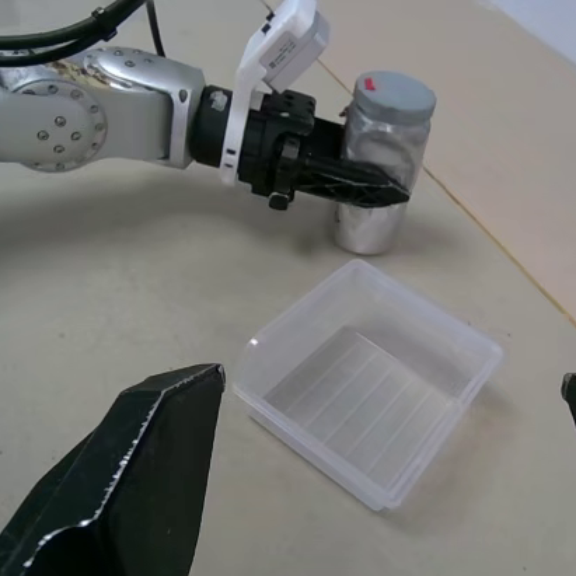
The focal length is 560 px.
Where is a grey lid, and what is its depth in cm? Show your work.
Pixel: (388, 97)
Edges: (353, 97), (435, 97)
Apparent size = 435 − 353 = 82 px
Physical size ≈ 4.9 cm
Depth = focal length × physical size ÷ apparent size = 560 × 4.9 ÷ 82 = 33.5 cm
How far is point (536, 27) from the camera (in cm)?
80.5
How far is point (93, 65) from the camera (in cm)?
29.3
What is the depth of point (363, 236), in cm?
37.2
